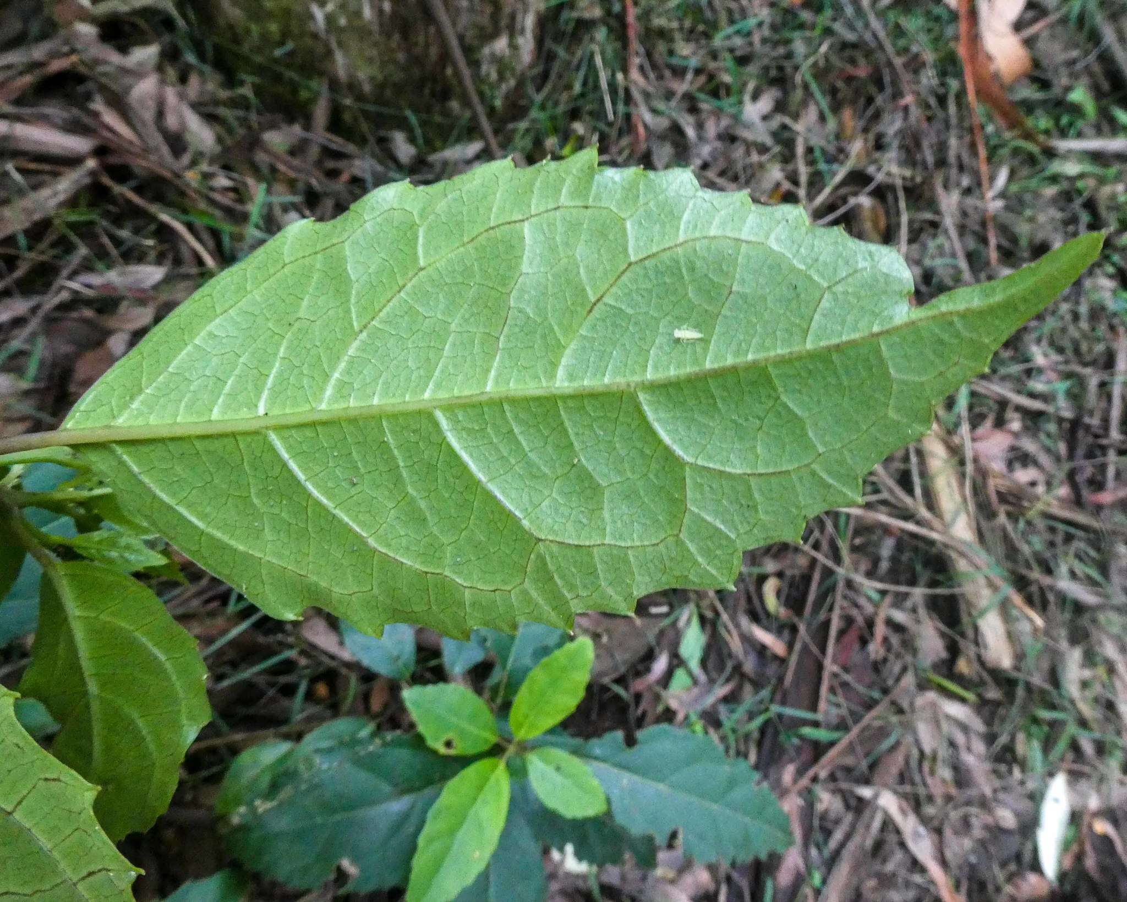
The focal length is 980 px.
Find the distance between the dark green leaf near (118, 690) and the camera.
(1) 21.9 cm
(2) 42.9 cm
1
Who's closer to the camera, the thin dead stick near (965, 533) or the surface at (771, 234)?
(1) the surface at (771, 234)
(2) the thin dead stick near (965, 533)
1
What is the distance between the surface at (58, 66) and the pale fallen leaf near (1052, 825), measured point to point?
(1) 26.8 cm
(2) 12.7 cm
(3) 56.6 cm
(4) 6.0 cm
3
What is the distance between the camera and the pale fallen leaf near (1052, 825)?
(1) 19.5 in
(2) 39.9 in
1
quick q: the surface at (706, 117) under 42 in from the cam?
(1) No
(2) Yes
2
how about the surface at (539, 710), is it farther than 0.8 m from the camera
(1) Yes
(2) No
2
